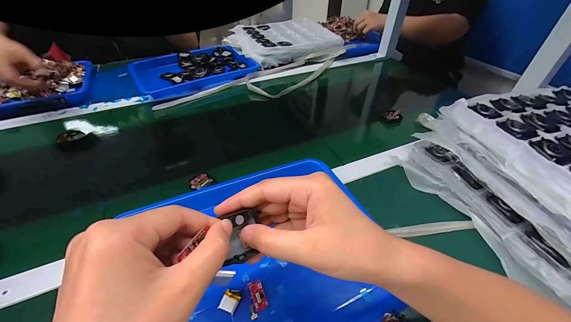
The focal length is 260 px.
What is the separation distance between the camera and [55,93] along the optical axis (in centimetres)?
64.8

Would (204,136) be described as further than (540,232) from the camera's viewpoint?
Yes

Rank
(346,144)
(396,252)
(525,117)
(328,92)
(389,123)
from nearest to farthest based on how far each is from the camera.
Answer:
(396,252), (525,117), (389,123), (328,92), (346,144)

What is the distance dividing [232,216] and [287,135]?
6.626 ft

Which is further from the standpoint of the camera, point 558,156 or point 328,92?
point 328,92

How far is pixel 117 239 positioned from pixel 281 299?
218mm

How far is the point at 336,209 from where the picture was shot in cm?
17.9

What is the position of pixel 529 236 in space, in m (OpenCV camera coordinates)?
(0.317, 0.099, 0.334)

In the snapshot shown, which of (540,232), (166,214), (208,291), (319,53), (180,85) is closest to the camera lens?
(166,214)

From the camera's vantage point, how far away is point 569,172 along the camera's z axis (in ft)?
1.003

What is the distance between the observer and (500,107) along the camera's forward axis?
415 mm

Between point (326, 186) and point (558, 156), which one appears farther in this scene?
point (558, 156)

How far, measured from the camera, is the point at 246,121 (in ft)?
7.047

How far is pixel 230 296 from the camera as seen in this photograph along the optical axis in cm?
28.5

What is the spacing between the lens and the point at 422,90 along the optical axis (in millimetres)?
1084

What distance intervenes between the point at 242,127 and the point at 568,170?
2014 millimetres

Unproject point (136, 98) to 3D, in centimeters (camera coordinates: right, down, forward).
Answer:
(-37.9, -15.8, 65.2)

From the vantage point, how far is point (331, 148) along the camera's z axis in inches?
81.02

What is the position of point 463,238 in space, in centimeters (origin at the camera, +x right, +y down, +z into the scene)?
(24.4, 10.7, 35.3)

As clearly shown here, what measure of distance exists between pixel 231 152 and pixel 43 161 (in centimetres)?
121.3

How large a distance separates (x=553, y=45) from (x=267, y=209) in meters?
0.648

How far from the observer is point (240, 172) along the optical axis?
91.80 inches

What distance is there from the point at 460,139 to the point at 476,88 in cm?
81.9
